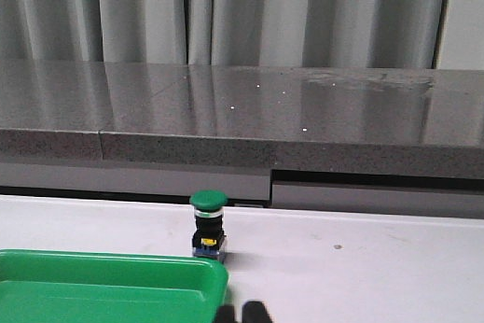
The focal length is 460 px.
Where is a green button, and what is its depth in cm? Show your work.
Position in the image: (205, 200)
Opposite edges: (190, 201), (227, 201)
Apparent size = 227 - 190 = 37 px
Physical size: about 3.6 cm
Distance = focal length * physical size / apparent size = 460 * 3.6 / 37 = 44.8 cm
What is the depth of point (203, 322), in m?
0.377
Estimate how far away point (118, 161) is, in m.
0.613
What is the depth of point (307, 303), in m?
0.424
